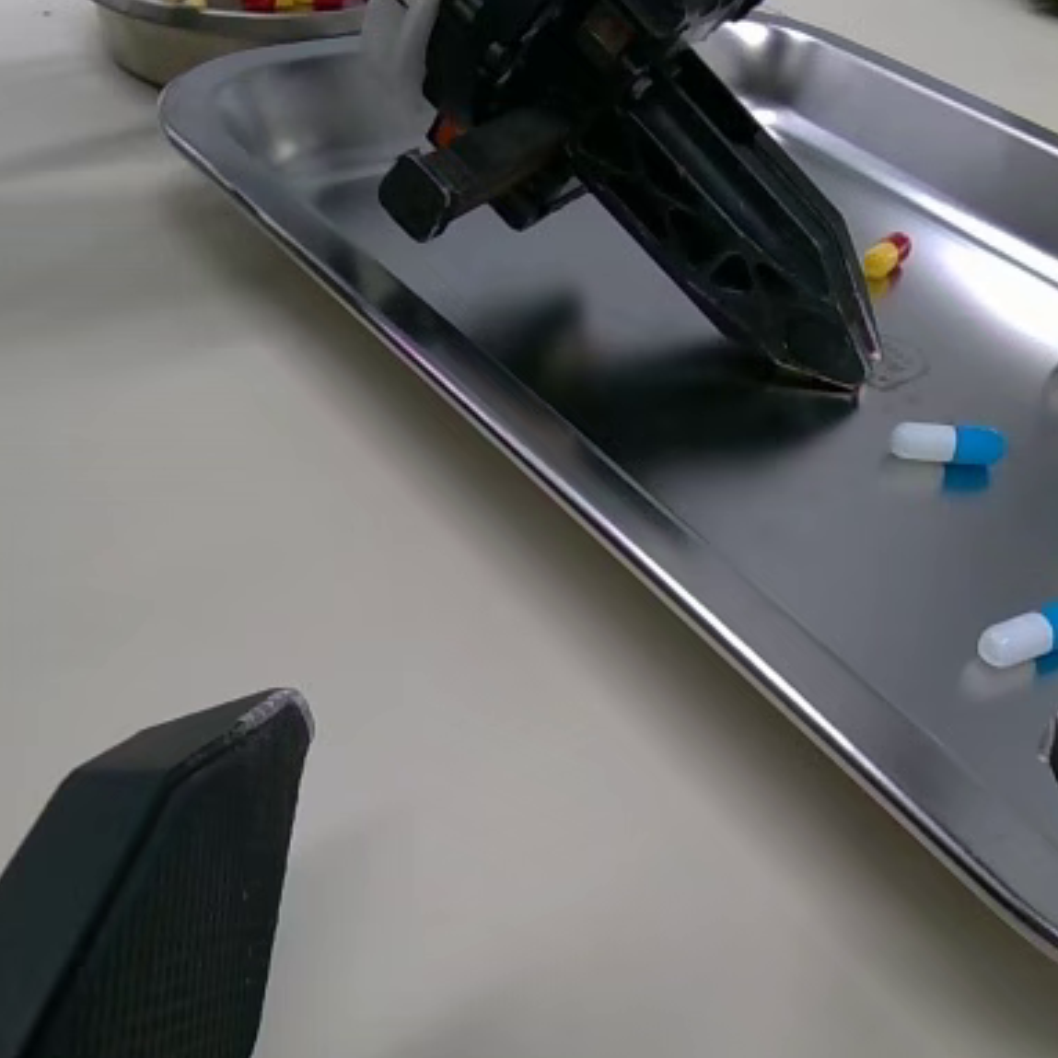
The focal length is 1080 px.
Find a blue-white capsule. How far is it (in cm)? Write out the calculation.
Pixel: (935, 443)
Endpoints: (890, 440), (1003, 447)
Size in pixels = √((1003 - 890)² + (447 - 440)²) = 113 px
Physical size ≈ 2.3 cm
Depth = focal length × physical size / size in pixels = 1080 × 2.3 / 113 = 22.0 cm
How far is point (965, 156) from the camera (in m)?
0.305
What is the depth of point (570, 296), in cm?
24.3
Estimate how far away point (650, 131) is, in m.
0.209
